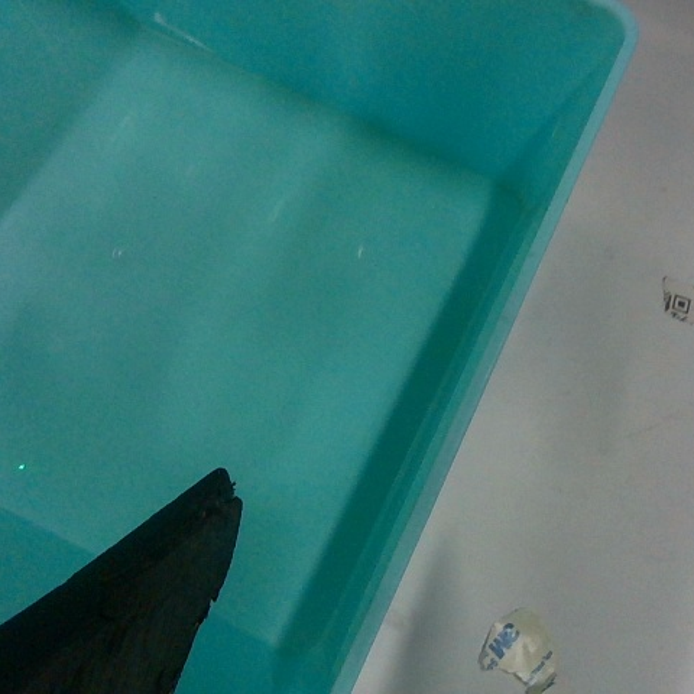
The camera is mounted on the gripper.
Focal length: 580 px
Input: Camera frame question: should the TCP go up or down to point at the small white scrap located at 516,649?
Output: Down.
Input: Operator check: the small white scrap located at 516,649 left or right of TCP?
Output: Right.
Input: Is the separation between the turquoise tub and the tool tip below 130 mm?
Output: No.
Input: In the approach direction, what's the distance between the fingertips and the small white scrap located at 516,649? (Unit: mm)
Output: Around 55 mm.
